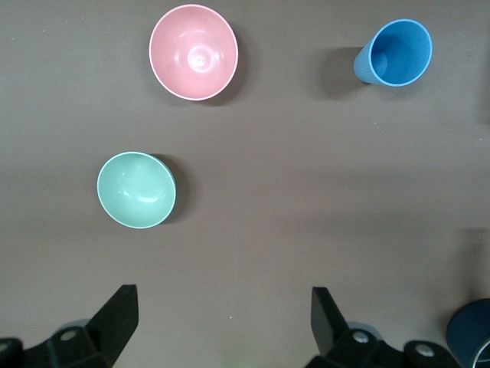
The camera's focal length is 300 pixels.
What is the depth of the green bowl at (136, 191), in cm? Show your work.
Real span ~ 13.0 cm
Edge pixels: (97, 190), (175, 190)
Span in the image = 175 - 97 = 78 px
Depth = focal length * real span / span in the image = 300 * 13.0 / 78 = 50.0 cm
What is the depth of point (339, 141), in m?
0.52
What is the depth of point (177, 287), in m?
0.60
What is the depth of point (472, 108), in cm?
49.9
